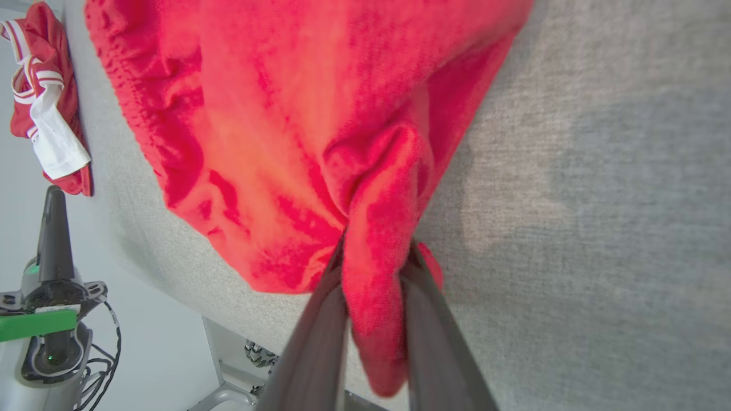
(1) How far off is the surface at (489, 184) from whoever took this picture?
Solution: About 92 mm.
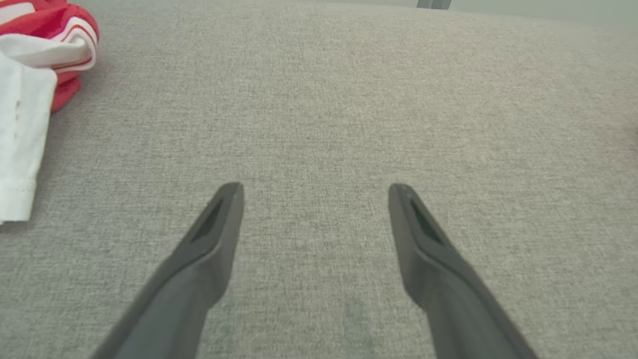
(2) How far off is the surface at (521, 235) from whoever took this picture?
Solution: About 160 mm.
